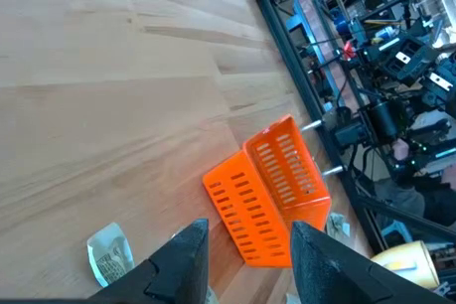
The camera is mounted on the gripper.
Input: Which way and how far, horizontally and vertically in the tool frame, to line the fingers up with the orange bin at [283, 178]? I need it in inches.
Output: 2.3 in right, 2.8 in down
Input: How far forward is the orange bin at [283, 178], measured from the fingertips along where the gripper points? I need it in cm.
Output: approx. 26.5 cm
